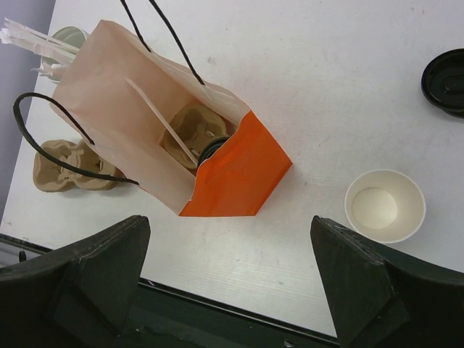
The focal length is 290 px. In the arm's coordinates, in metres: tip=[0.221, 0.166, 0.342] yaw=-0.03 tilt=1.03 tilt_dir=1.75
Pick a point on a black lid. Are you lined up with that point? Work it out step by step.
Black lid: at (442, 83)
Where the gripper would land if lowered straight down: (295, 209)
Error right in the image ≈ 0.217 m
Error up in the image ≈ 0.181 m
Image right, in the arm's axes = (cos(yaw), sin(yaw)) = (cos(-0.03), sin(-0.03)) = (1.000, -0.030)
Image up, in the arm's axes = (-sin(yaw), cos(yaw)) = (0.030, 1.000)
Move = error right × image right + error up × image up = 0.217 × (1.000, -0.030) + 0.181 × (0.030, 1.000) = (0.222, 0.174) m
New position = tip + move = (0.221, 0.166) + (0.222, 0.174) = (0.443, 0.340) m
Distance to move = √(0.222² + 0.174²) = 0.282 m
Lined up (within 0.02 m)? 0.282 ≥ 0.02, so no
